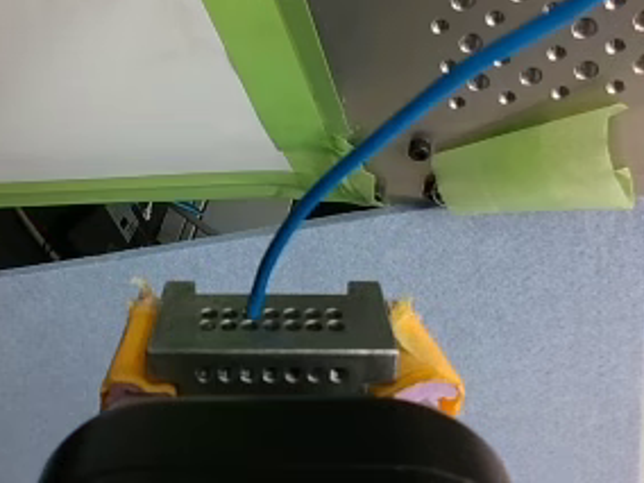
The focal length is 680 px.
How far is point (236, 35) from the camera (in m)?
0.294
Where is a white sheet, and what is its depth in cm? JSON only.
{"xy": [41, 44], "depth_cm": 34.0}
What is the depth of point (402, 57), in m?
0.281
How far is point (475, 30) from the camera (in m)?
0.262
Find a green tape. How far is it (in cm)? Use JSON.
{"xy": [538, 168], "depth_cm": 30.0}
